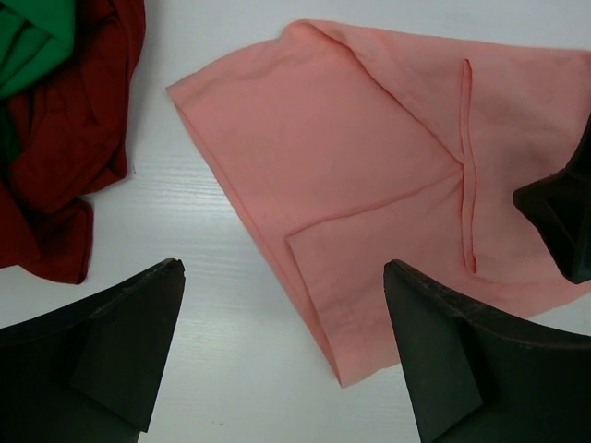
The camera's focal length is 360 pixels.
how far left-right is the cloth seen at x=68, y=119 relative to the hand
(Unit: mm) left by 153
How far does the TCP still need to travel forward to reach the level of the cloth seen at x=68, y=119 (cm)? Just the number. 13.3
